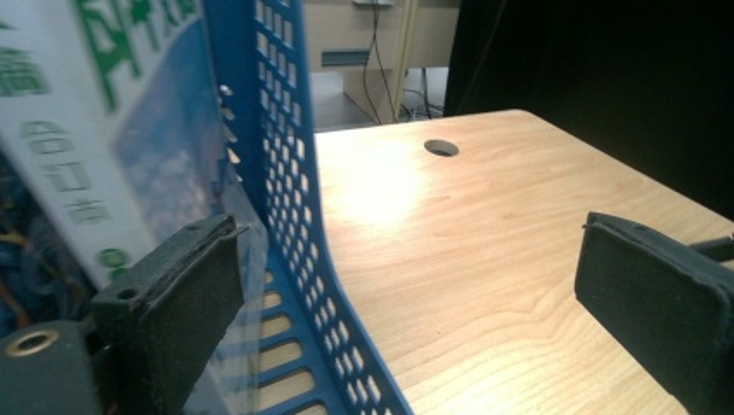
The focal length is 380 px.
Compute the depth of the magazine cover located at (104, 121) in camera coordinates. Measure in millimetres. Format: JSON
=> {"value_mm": 85}
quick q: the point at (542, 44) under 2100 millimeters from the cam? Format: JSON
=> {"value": true}
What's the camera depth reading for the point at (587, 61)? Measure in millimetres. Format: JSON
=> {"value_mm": 1336}
